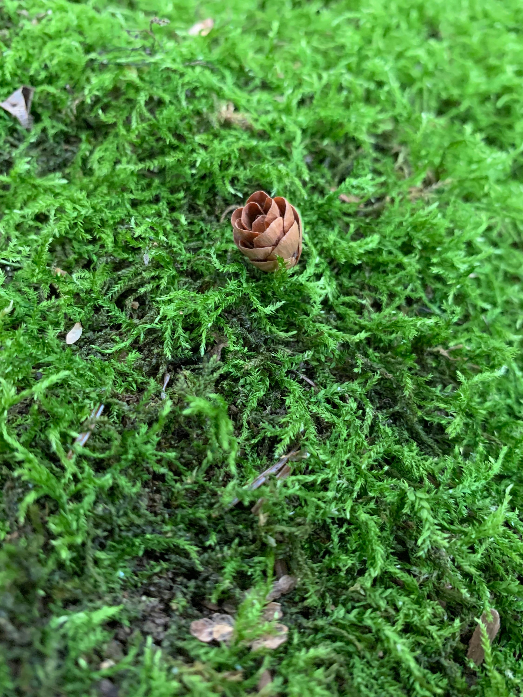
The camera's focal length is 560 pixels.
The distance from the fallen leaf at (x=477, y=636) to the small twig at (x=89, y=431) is 7.8 cm.
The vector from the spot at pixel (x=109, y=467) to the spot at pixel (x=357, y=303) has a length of 6.3 cm.
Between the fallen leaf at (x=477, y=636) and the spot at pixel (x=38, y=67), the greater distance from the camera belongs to the spot at pixel (x=38, y=67).
